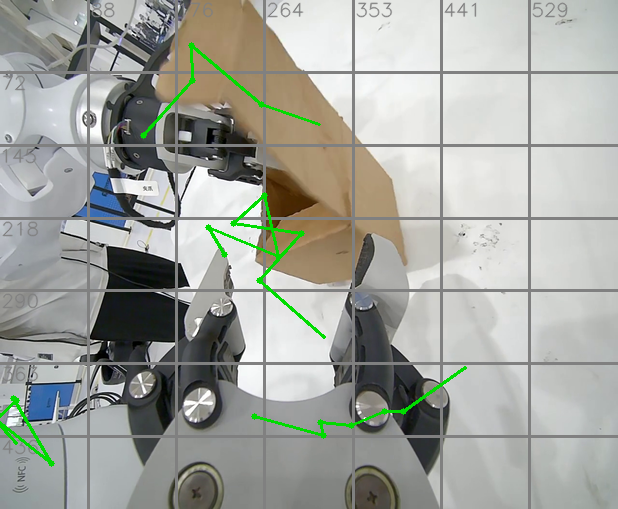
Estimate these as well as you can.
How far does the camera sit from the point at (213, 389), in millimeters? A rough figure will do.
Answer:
about 63 mm
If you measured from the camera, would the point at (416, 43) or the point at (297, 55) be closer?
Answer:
the point at (416, 43)
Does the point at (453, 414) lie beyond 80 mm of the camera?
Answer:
yes
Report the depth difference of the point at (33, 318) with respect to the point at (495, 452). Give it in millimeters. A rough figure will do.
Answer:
about 495 mm
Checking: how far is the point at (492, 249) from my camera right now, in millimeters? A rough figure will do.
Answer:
about 135 mm
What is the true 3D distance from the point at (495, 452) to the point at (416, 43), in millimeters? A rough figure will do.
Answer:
about 324 mm
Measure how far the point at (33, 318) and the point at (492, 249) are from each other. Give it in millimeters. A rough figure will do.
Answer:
about 964 mm
